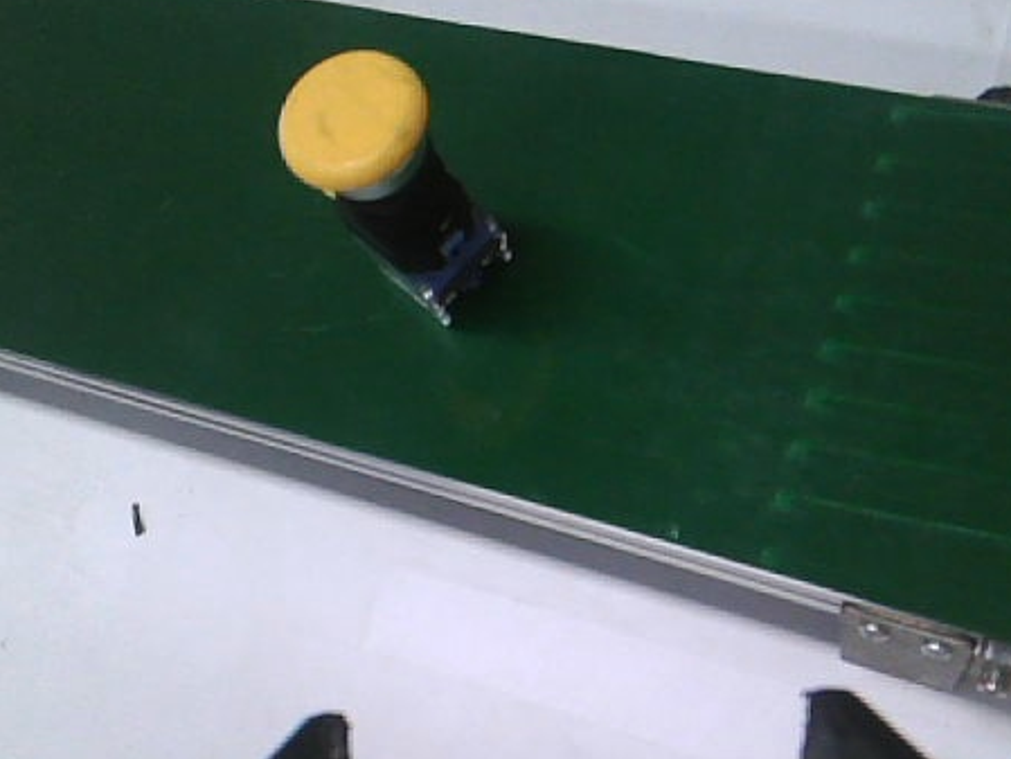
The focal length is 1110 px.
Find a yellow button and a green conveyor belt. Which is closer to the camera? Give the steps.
Yellow button: pixel (356, 111), depth ≈ 25.1 cm
Green conveyor belt: pixel (937, 359), depth ≈ 29.6 cm
Depths: 25.1 < 29.6
Closer: yellow button
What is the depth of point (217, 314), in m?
0.350
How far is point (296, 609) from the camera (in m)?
0.391
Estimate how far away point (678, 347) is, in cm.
31.3
